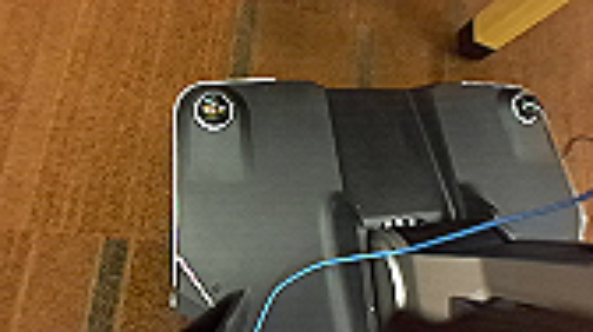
Query: Please report the distance between the lens and the spot at (326, 231). Answer in cm. Digits only.
Result: 42.1
Query: Compute the depth of the spot at (337, 51) in camera coordinates. Answer in cm. Digits only.
Result: 83.6
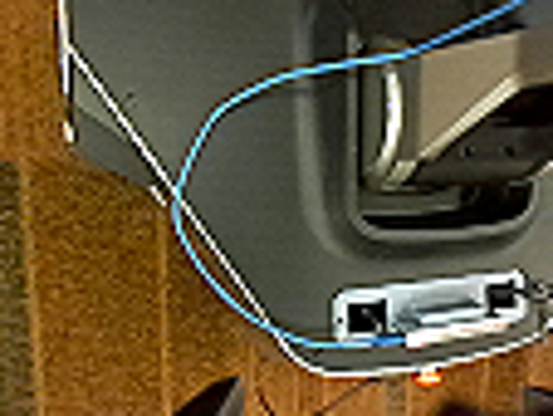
Query: Please report the distance between the lens and the spot at (129, 198). Answer in cm. Digits only.
Result: 68.4
Query: Compute the depth of the spot at (266, 217) in camera coordinates. Answer in cm. Digits only.
Result: 39.2
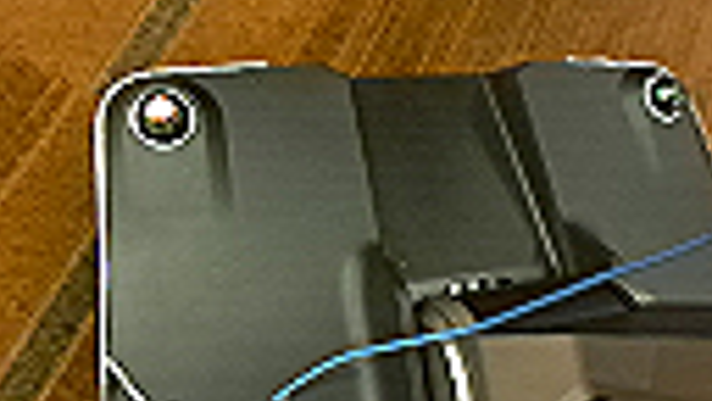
Query: Please report the distance between the lens and the spot at (169, 153). Answer in cm. Digits only.
Result: 42.8
Query: Compute the depth of the spot at (102, 342) in camera coordinates. Answer in cm. Digits only.
Result: 37.5
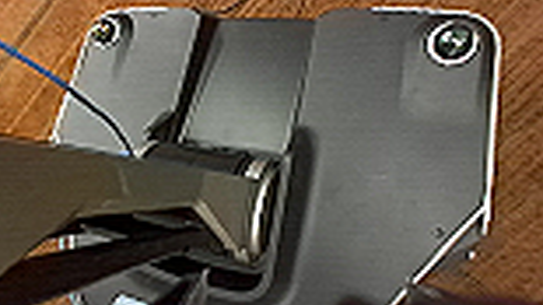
Query: Please report the distance between the lens and the spot at (352, 138). Answer in cm. Digits only.
Result: 40.5
Query: Compute the depth of the spot at (278, 163) in camera coordinates. Answer in cm. Digits only.
Result: 37.0
